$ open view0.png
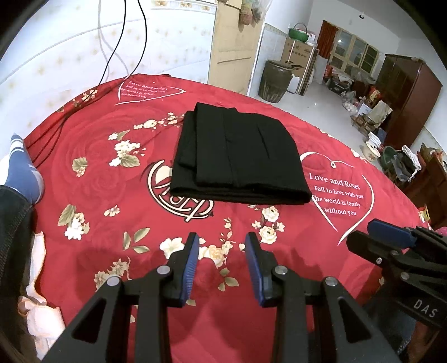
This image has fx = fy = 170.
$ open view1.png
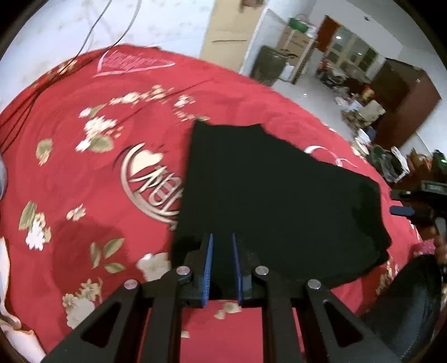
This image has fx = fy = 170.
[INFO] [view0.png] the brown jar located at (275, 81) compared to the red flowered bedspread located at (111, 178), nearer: the red flowered bedspread
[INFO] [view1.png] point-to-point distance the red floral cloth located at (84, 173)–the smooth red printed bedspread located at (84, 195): 3.0 centimeters
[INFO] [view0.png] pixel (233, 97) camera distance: 47.0 centimeters
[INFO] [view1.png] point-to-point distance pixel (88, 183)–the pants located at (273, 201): 21.6 centimeters
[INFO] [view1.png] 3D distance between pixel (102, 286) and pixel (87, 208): 8.2 centimeters
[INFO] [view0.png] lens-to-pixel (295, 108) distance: 184.9 centimeters
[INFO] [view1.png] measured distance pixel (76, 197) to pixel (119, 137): 9.7 centimeters
